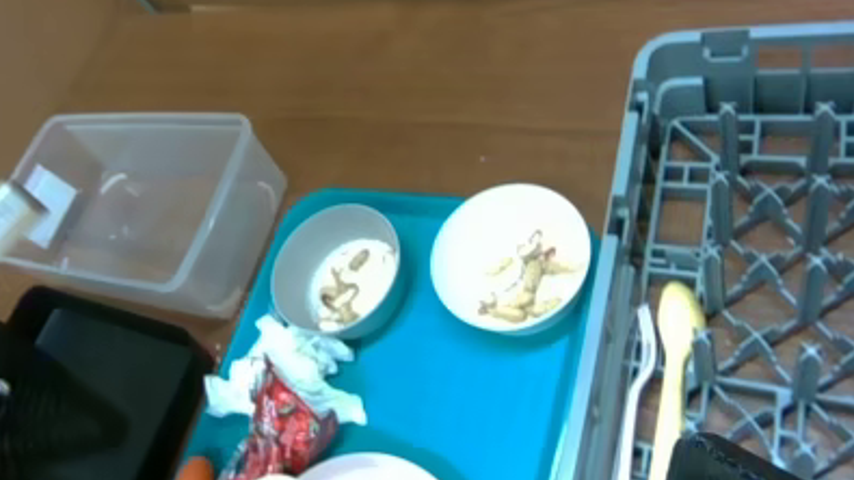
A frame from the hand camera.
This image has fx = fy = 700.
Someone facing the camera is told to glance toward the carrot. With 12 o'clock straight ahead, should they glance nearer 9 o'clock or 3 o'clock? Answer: 3 o'clock
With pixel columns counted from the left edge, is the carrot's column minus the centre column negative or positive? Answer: negative
